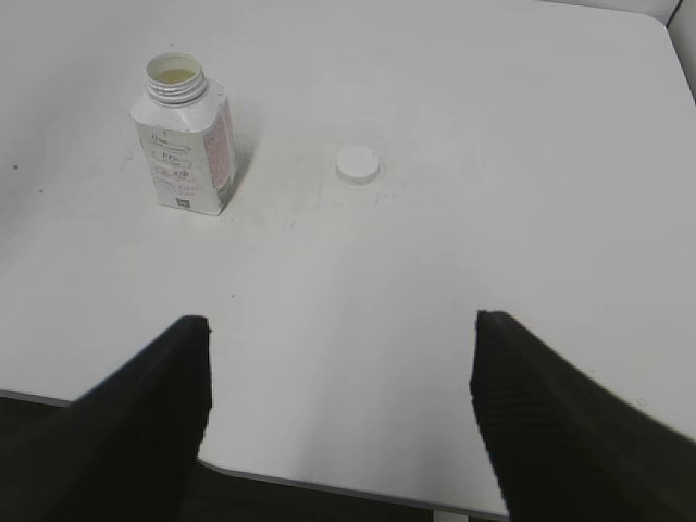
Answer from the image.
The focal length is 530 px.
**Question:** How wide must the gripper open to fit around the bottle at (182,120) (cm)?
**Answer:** 6.5

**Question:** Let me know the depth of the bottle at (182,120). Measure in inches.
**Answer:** 14.1

